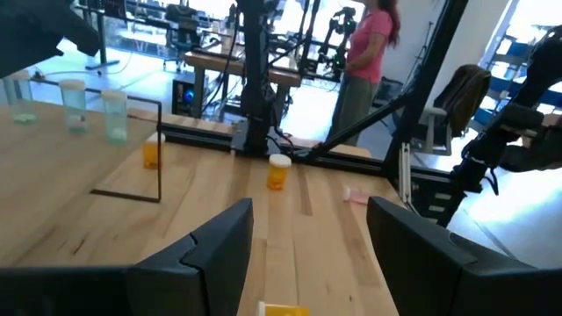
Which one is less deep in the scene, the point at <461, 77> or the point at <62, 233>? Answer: The point at <62, 233> is the nearer one.
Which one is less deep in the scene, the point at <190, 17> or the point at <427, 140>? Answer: The point at <427, 140>, I think.
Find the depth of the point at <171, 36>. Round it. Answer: Roughly 3.7 metres.
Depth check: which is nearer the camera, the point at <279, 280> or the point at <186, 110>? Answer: It's the point at <279, 280>.
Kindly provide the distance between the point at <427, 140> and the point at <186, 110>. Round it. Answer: roughly 2.1 metres
